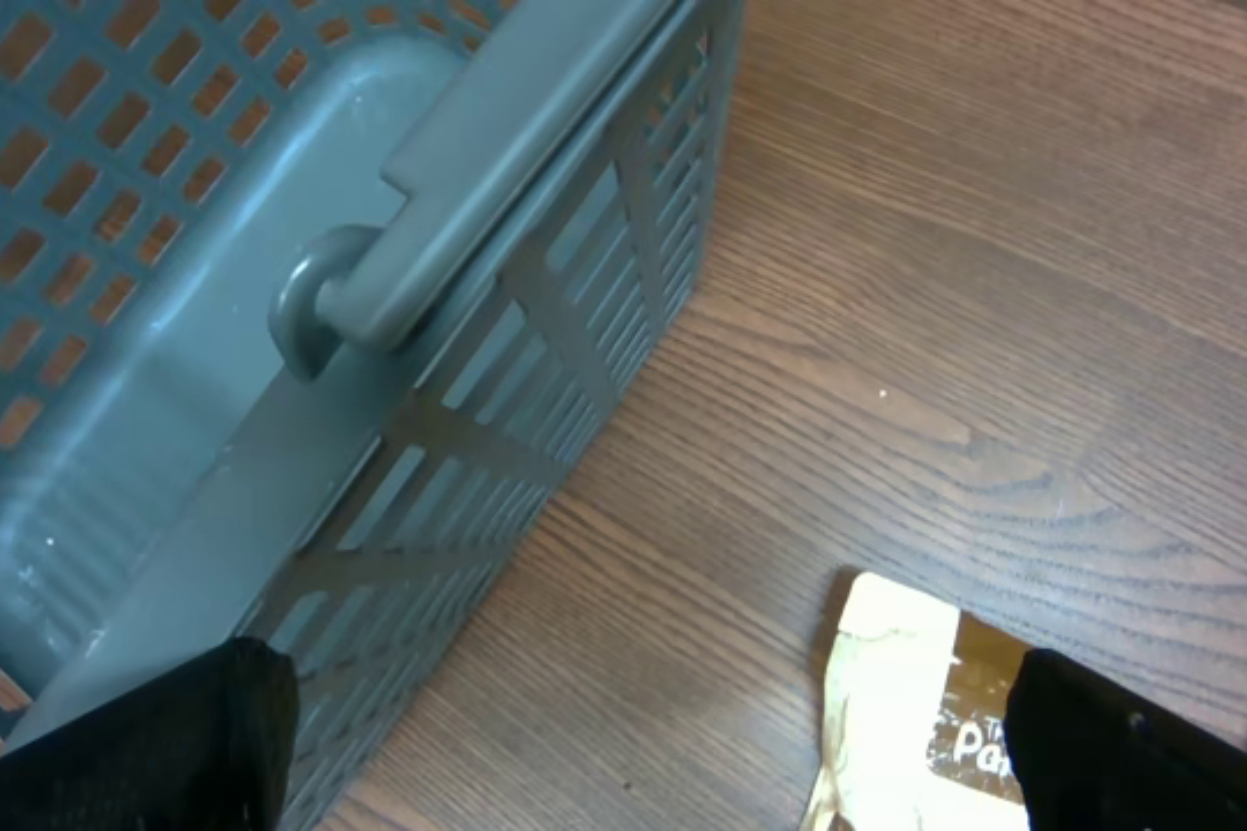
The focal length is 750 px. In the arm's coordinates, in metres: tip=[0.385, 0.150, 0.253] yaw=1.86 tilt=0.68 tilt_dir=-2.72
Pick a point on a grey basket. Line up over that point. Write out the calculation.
Grey basket: pixel (379, 425)
Where the gripper would land: (700, 611)
Error right in the picture ≈ -0.041 m
Error up in the picture ≈ 0.035 m
Picture right, in the arm's axes = (cos(yaw), sin(yaw)) = (cos(1.86), sin(1.86)) = (-0.285, 0.958)
Picture up, in the arm's axes = (-sin(yaw), cos(yaw)) = (-0.958, -0.285)
Move = error right × picture right + error up × picture up = -0.041 × (-0.285, 0.958) + 0.035 × (-0.958, -0.285) = (-0.022, -0.049) m
Goal = tip + move = (0.385, 0.150) + (-0.022, -0.049) = (0.363, 0.101) m
Distance to move = √((-0.022)² + (-0.049)²) = 0.054 m
Already lined up (within 0.02 m)? 0.054 ≥ 0.02, so no
